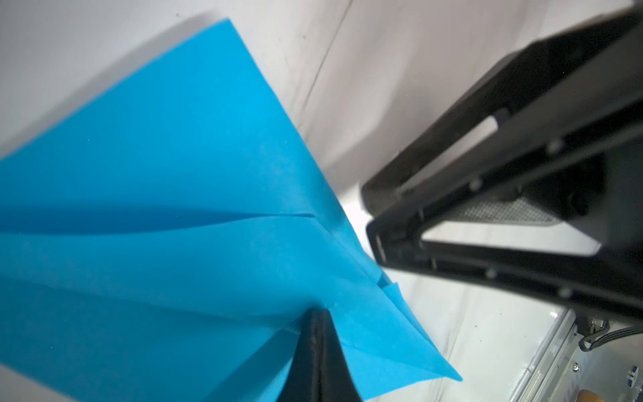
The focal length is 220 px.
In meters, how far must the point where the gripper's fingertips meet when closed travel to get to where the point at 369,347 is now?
0.034

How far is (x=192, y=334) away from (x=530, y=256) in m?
0.107

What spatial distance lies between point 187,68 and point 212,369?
0.309 ft

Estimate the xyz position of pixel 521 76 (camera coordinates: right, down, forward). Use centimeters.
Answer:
(7.2, -3.9, 7.9)

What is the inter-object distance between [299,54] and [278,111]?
24 millimetres

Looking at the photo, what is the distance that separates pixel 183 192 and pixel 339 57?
0.073 m

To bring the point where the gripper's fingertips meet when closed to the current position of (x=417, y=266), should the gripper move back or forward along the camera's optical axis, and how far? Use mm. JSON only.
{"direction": "back", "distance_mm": 24}

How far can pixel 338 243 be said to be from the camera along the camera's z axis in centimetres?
9.2

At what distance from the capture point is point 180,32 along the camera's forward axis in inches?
2.58

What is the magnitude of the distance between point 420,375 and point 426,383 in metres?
0.021

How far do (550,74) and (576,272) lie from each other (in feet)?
0.207

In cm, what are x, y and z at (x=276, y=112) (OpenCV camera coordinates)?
(-1.4, -2.6, 7.5)

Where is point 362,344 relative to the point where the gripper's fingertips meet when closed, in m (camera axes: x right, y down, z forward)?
(0.022, 0.015, 0.013)

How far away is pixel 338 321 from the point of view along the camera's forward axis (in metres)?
0.099

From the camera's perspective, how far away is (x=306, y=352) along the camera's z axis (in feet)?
0.230

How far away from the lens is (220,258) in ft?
0.244

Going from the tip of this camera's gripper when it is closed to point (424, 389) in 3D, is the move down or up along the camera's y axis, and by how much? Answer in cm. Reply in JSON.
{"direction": "down", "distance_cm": 6.2}

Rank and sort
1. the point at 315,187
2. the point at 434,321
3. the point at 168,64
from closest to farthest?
1. the point at 168,64
2. the point at 315,187
3. the point at 434,321

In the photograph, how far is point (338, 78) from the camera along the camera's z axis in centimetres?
8.9

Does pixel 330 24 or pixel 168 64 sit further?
pixel 330 24

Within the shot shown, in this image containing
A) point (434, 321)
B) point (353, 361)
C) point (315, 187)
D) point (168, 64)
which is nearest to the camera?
point (168, 64)

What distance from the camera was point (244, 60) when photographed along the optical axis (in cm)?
6.8

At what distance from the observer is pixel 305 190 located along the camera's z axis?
3.29 inches

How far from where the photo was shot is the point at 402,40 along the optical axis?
10.1cm

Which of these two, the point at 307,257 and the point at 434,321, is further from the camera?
the point at 434,321

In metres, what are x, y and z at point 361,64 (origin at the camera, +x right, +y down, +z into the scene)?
(0.018, -0.051, 0.093)
